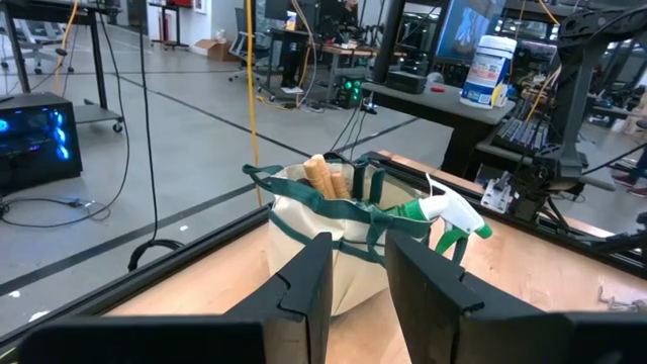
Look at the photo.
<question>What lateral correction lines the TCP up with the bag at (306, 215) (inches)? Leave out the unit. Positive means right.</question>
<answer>-1.2</answer>
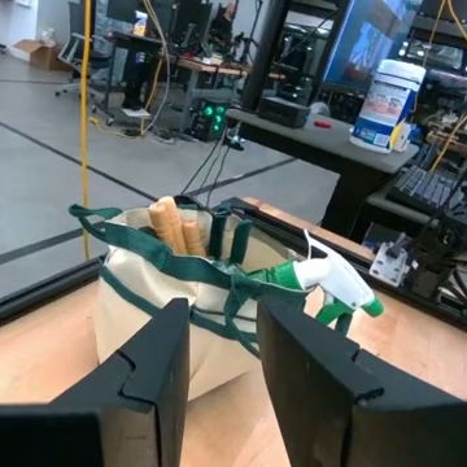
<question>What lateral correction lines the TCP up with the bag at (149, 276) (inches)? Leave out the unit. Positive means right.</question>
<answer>-1.4</answer>
